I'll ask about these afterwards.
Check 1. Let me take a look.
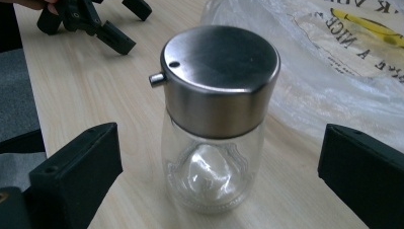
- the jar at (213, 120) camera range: 90 millimetres
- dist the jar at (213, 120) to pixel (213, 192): 93 millimetres
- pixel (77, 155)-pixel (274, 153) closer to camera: pixel (77, 155)
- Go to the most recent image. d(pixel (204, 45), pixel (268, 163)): 126 millimetres
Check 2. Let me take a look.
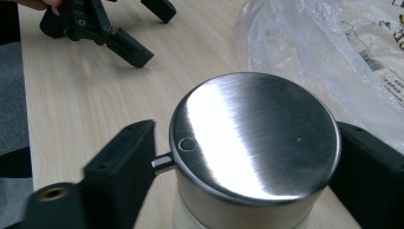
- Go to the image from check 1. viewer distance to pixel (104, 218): 152 millimetres
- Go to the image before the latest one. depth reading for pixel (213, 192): 164 millimetres
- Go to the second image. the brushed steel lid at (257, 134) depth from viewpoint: 65 millimetres
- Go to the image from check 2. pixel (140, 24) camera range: 336 millimetres
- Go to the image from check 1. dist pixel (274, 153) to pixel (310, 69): 78 millimetres
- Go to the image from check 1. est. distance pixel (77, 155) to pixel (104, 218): 110 millimetres
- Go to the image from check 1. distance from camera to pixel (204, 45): 98 millimetres
